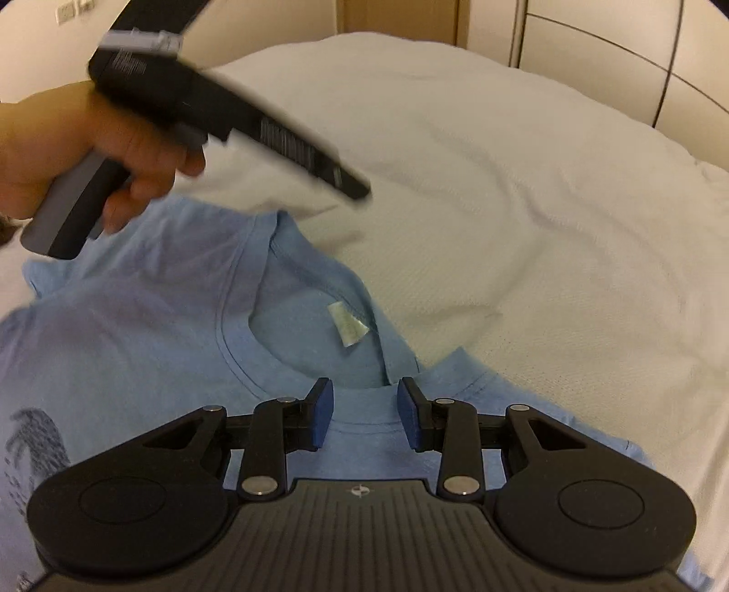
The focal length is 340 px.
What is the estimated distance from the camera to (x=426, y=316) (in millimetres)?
192

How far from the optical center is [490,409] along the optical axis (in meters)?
0.140

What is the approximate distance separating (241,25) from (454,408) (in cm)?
196.9

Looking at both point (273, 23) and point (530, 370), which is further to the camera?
point (273, 23)

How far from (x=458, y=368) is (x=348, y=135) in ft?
0.895

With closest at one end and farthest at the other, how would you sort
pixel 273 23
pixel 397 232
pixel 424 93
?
1. pixel 397 232
2. pixel 424 93
3. pixel 273 23

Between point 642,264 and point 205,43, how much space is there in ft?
6.126

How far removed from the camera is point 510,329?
184mm

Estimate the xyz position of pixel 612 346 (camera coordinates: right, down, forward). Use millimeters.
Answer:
(159, 24, 174)

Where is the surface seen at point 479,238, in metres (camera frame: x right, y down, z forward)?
(0.085, -0.051, 0.235)

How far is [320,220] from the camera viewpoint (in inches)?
9.55

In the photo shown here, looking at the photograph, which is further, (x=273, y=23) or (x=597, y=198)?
(x=273, y=23)

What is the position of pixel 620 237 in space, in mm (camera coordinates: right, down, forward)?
(231, -64, 237)

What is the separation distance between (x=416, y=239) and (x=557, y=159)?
23.3cm

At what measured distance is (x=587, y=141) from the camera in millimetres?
357

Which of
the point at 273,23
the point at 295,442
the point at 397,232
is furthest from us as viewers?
the point at 273,23

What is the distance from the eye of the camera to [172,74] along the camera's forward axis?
0.109 metres

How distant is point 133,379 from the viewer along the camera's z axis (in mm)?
158

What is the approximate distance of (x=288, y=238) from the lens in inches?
8.96

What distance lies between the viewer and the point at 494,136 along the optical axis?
1.091ft

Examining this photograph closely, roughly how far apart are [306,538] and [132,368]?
6.69 inches

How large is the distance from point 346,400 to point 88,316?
18.6cm
